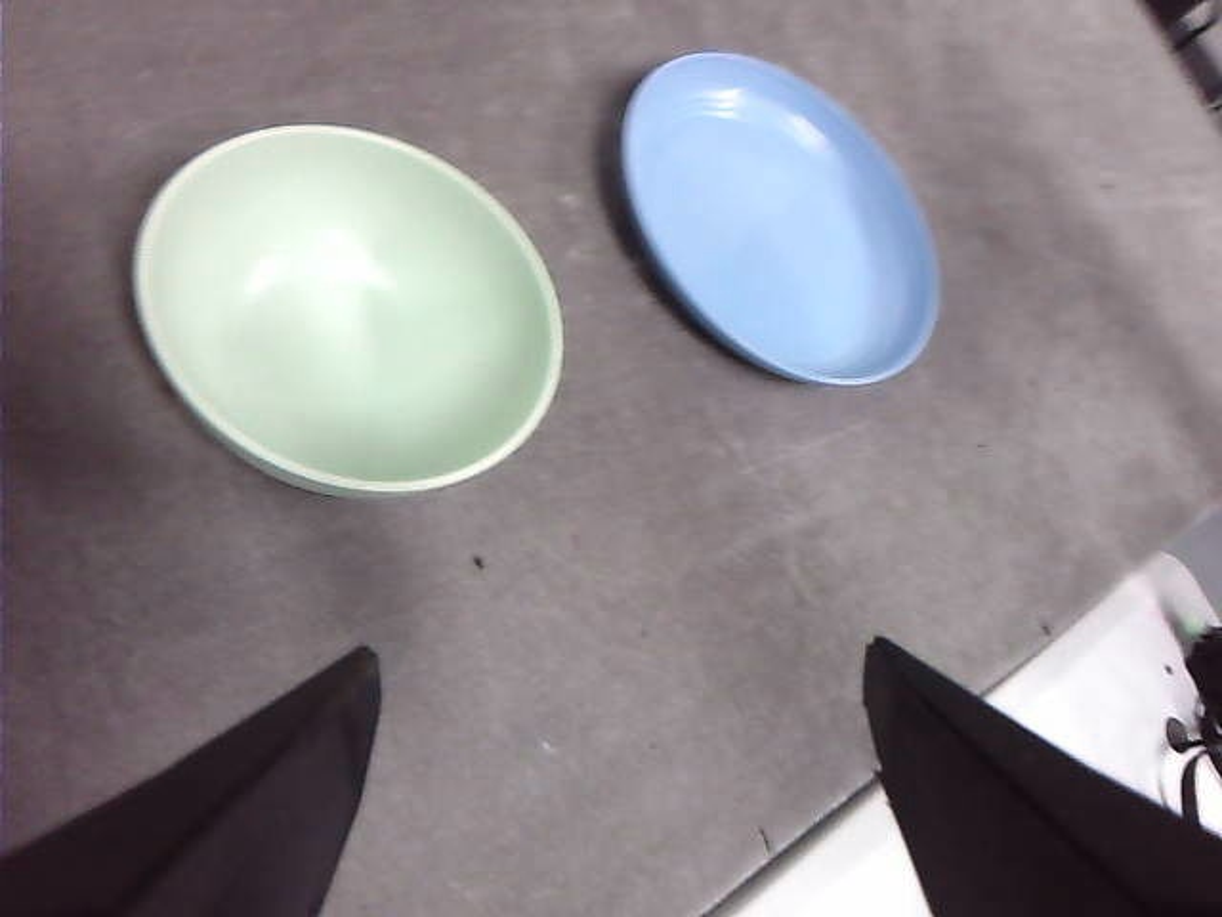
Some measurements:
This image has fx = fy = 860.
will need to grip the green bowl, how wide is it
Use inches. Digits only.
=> 5.4
